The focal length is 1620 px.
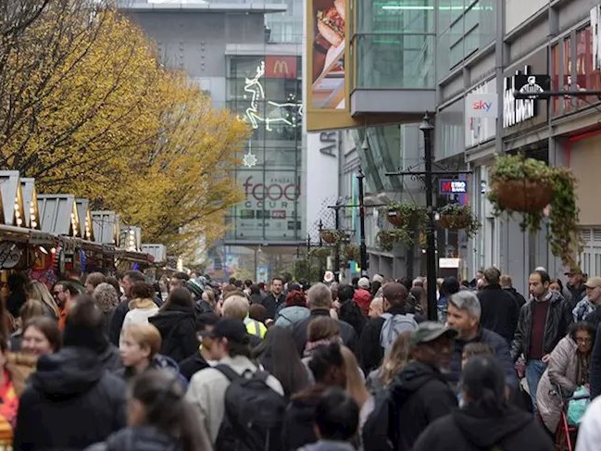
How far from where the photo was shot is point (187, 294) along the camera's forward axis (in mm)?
13580

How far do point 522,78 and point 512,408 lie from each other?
2913cm

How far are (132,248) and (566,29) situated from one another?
20.9 meters

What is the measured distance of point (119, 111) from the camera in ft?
128

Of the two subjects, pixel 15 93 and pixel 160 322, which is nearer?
pixel 160 322

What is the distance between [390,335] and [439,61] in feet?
133

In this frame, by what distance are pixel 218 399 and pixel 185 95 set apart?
159ft

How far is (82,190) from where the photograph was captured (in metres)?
41.4

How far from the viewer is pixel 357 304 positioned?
19984 mm

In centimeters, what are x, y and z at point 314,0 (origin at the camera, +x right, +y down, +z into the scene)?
(54, -880, 6369)

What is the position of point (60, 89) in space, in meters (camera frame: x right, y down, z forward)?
(-5.38, -3.06, 36.20)

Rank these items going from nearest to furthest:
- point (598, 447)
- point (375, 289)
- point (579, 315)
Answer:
point (598, 447)
point (579, 315)
point (375, 289)

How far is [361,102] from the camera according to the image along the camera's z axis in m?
55.3

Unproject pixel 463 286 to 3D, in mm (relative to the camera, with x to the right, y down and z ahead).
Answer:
(3273, 1231, 32924)

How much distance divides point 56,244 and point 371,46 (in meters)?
32.3

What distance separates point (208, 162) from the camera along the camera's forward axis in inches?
2296

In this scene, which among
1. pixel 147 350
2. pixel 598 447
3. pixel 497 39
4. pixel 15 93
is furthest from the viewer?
pixel 497 39

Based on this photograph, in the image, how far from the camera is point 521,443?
7.30 metres

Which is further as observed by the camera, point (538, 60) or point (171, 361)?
point (538, 60)

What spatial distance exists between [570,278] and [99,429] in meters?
15.7

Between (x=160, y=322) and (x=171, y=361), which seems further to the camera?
(x=160, y=322)

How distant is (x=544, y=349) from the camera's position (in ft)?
59.0

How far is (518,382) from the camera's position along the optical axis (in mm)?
11029
